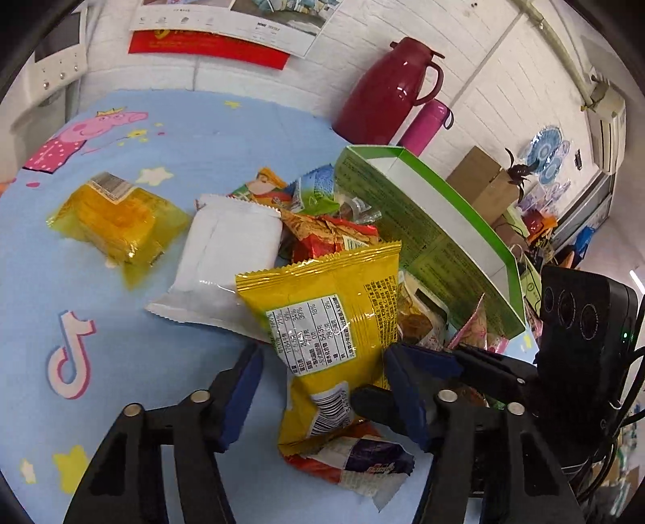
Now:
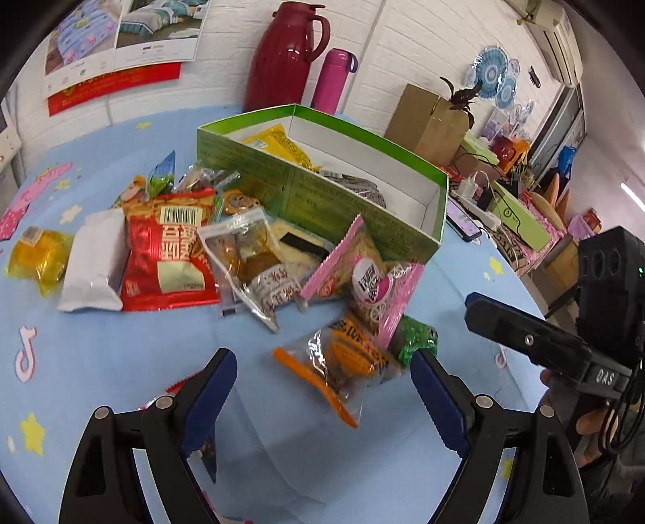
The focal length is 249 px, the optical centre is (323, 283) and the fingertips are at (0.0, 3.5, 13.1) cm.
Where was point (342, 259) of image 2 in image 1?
[470, 328]
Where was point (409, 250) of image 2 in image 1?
[499, 325]
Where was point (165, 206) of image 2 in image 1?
[346, 235]
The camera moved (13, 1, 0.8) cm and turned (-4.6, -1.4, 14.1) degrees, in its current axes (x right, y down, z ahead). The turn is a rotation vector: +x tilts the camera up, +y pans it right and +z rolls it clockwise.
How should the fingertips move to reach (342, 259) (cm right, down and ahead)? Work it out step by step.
In image 1: (470, 328)
Lens distortion: too large to triangulate
Estimated depth ≈ 18.7 cm
Right of the camera = (x - centre x) * depth / focal length = (342 - 323) * 18.7 / 249 = 1.4 cm
Down from the camera = (y - centre y) * depth / focal length = (259 - 283) * 18.7 / 249 = -1.8 cm
From the fingertips = (right, down, depth) - fingertips = (1.4, -1.8, 18.7) - (0.0, 3.5, 13.1) = (1.4, -5.3, 5.6) cm
Between the fingers? no
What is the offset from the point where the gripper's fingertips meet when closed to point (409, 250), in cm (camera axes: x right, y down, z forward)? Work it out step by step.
In image 1: (499, 325)
Lens distortion: too large to triangulate
Estimated depth ≈ 20.2 cm
Right of the camera ≈ 7.3 cm
Down from the camera ≈ -2.8 cm
From the fingertips = (right, down, depth) - fingertips = (7.3, -2.8, 20.2) - (0.0, 3.5, 13.1) = (7.3, -6.3, 7.1) cm
Between the fingers? no
